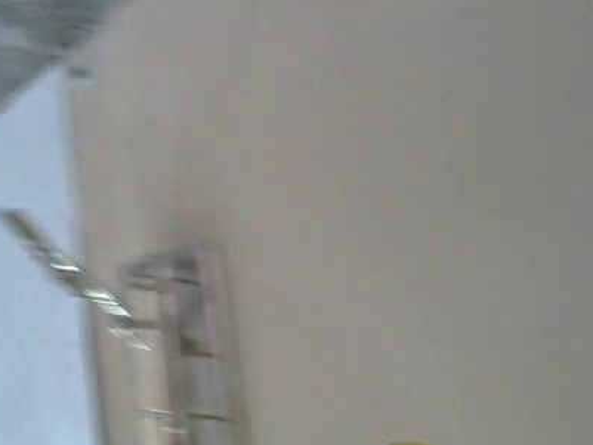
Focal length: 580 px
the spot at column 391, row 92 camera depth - 6 in.
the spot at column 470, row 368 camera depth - 6 in.
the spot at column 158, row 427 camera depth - 8 in.
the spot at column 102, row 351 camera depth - 9 in.
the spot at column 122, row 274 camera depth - 9 in.
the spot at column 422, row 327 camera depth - 6 in.
